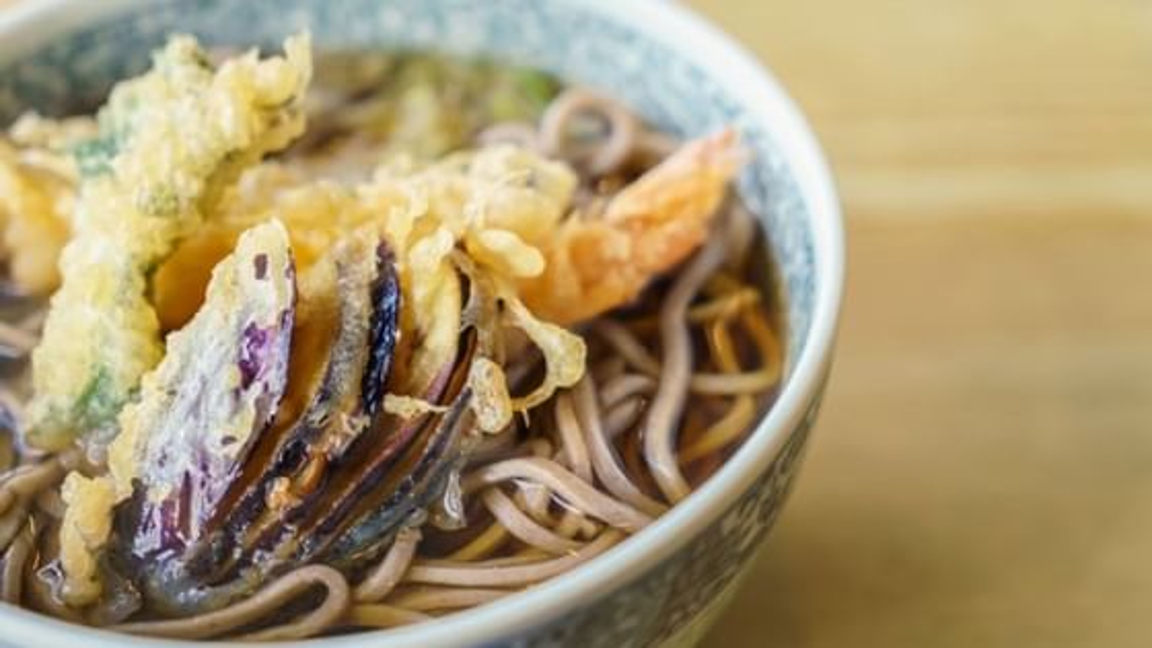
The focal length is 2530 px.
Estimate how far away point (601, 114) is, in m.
0.566
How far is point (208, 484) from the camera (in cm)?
44.3
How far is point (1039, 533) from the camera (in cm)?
54.2
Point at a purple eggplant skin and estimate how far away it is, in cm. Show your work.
Pixel: (208, 404)
Edges: (130, 577), (282, 231)
Size in the image = √((282 - 130)² + (577 - 231)²) = 378 px
True size ≈ 6.6 cm
Distance from the camera = focal length · true size / size in the image = 2530 · 6.6 / 378 = 44.2 cm
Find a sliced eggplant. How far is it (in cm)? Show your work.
Pixel: (324, 412)
Edges: (221, 577), (393, 264)
Size in the image = √((393 - 221)² + (577 - 264)²) = 357 px
True size ≈ 6.3 cm
Distance from the camera = focal length · true size / size in the image = 2530 · 6.3 / 357 = 44.6 cm
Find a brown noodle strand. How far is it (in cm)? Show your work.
Pixel: (675, 371)
Edges: (665, 496), (710, 237)
Size in the image = √((710 - 665)² + (496 - 237)²) = 263 px
True size ≈ 5.3 cm
Distance from the camera = focal length · true size / size in the image = 2530 · 5.3 / 263 = 51.0 cm
